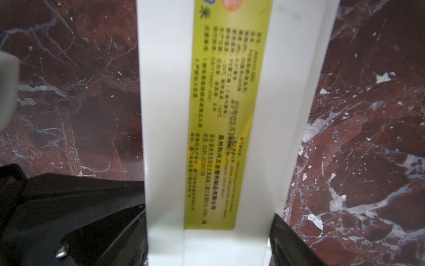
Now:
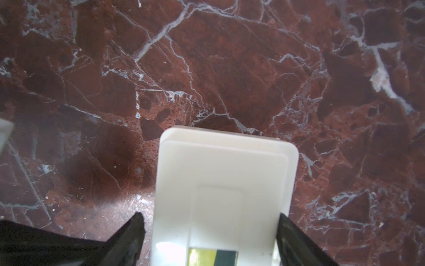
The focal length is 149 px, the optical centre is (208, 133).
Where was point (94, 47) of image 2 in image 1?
out of view
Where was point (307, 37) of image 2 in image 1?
out of view
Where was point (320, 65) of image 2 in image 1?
out of view
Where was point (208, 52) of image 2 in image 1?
out of view
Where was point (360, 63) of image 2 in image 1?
out of view
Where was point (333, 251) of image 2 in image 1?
out of view
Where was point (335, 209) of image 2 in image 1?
out of view
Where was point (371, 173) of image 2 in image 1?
out of view
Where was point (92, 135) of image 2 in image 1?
out of view
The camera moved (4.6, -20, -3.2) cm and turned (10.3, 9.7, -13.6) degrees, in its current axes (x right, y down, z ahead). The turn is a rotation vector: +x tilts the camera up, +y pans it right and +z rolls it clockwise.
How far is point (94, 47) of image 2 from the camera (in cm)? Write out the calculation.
Match in image 1: out of view, so can't triangulate
Estimated depth ≈ 16.5 cm
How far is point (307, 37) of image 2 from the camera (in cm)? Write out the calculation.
Match in image 1: out of view, so can't triangulate
Estimated depth ≈ 16.6 cm
